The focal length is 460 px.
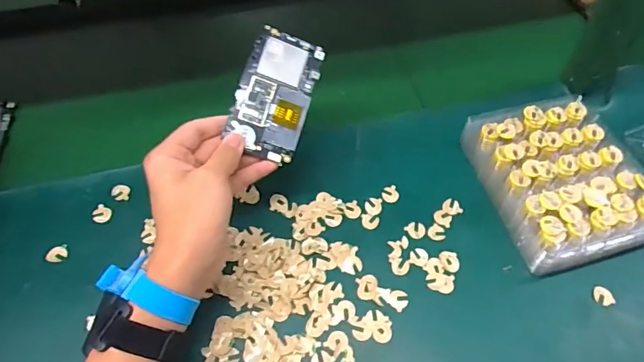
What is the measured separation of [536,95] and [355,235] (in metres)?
0.29

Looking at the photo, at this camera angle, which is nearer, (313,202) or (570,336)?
(570,336)

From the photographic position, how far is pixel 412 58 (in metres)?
0.65

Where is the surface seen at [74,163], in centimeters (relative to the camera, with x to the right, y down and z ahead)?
(-34.6, -2.4, 66.6)

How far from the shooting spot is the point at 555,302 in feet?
1.38

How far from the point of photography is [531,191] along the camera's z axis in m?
0.44

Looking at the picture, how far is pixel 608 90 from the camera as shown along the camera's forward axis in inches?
21.00

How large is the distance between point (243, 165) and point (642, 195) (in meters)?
0.38

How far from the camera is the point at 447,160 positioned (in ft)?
1.67

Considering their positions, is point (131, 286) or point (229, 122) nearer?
point (131, 286)

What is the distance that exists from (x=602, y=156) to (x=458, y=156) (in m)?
0.14

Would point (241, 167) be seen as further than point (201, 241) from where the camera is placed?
Yes

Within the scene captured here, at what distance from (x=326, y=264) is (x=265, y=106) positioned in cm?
16.0

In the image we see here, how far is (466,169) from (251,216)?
0.24m

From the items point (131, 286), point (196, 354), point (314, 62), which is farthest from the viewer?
point (314, 62)

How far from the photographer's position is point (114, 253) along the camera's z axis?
0.47 meters

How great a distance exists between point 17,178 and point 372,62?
0.46 meters

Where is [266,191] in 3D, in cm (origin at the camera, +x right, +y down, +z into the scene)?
(-5.8, 1.1, 49.1)

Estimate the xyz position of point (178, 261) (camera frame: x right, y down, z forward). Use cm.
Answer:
(-10.5, 5.9, 34.6)

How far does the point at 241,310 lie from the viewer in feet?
1.38

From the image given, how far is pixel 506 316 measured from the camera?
1.358 feet

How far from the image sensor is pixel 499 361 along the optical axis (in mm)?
393

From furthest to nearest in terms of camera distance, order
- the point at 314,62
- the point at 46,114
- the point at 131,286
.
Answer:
1. the point at 46,114
2. the point at 314,62
3. the point at 131,286
